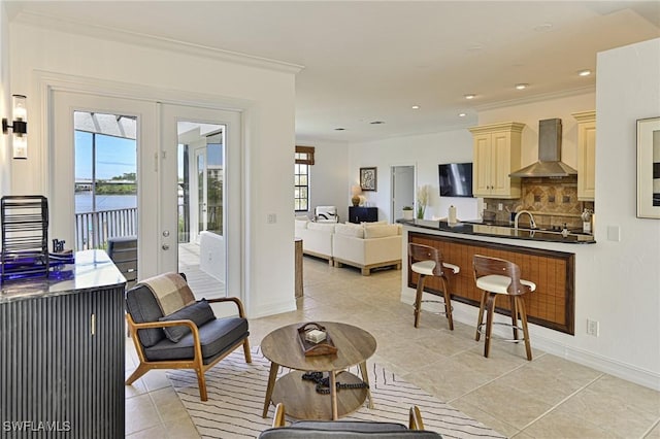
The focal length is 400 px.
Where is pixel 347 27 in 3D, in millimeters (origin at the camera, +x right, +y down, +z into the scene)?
(147, -1658, 3426)

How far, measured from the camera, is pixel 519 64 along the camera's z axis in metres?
4.46

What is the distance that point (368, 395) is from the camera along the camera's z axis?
8.70 ft

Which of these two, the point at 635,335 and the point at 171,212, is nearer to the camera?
the point at 635,335

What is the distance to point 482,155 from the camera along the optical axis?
668 centimetres

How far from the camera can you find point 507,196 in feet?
21.0

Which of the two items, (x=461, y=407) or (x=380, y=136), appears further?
(x=380, y=136)

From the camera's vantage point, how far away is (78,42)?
3.48m

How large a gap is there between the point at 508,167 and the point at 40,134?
6.04 m

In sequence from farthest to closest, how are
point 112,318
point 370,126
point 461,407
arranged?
point 370,126 > point 461,407 > point 112,318

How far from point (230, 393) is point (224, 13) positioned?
2.92 meters

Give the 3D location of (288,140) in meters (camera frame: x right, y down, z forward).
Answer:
(-0.49, -0.93, 4.70)

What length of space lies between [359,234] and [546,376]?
4005 mm

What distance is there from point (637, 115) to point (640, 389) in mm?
2051

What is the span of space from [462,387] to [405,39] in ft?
9.97

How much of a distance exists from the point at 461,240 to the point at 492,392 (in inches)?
75.5

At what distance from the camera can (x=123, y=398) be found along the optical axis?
2092 millimetres

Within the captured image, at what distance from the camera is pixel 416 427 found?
146cm

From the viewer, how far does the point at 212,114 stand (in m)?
4.32

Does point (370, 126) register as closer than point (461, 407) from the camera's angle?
No

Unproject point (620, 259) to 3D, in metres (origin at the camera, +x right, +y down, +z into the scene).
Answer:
(2.31, 0.32, 3.16)

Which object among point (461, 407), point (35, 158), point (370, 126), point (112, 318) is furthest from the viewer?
point (370, 126)

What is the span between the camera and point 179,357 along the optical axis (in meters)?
2.77
